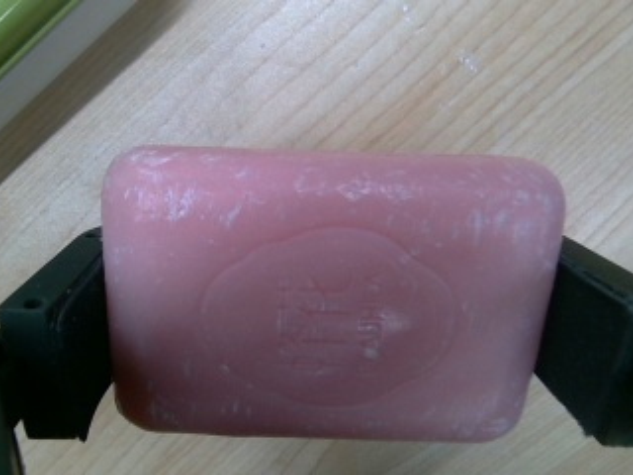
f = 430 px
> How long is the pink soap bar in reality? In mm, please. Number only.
76
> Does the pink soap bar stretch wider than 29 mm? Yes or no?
yes
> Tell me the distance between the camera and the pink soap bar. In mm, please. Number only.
70
